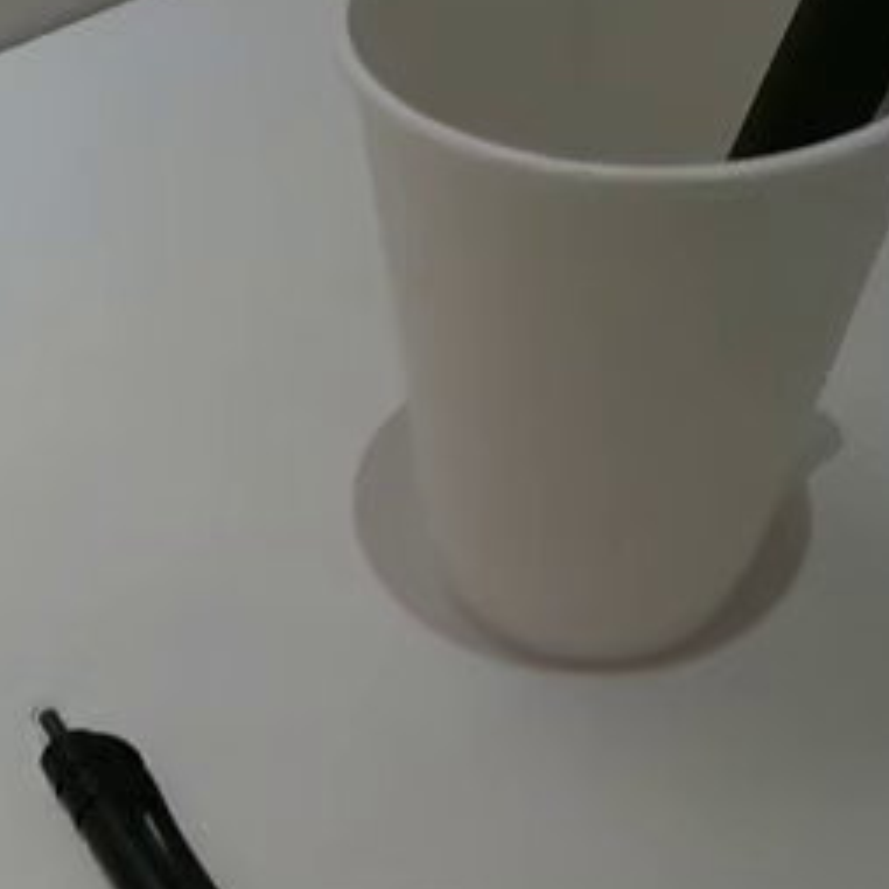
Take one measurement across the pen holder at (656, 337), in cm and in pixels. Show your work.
True size ≈ 8.0 cm
Edge pixels: (366, 141), (841, 338)
Size in the image = √((841 − 366)² + (338 − 141)²) = 514 px
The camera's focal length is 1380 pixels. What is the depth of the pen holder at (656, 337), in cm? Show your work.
Distance from the camera = focal length × true size / size in the image = 1380 × 8.0 / 514 = 21.5 cm
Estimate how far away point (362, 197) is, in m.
0.38
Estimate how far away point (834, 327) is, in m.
0.22
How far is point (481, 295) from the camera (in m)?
0.20
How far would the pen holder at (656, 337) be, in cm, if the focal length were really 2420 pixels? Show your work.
Distance from the camera = focal length × true size / size in the image = 2420 × 8.0 / 514 = 37.7 cm
